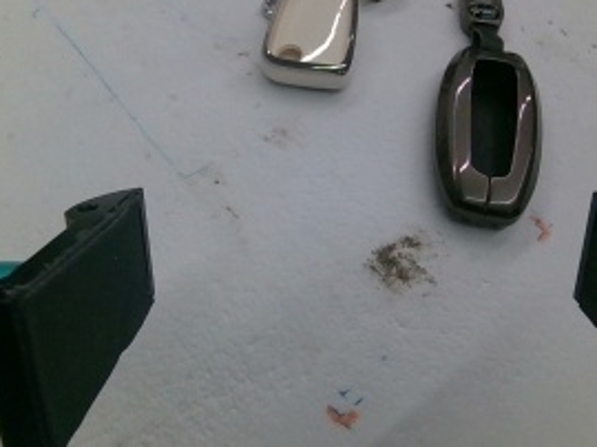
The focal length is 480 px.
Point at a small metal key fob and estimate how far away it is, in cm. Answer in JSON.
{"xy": [487, 142], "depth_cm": 18.2}
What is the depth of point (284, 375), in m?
0.139
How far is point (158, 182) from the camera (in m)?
0.179
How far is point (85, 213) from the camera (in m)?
0.085
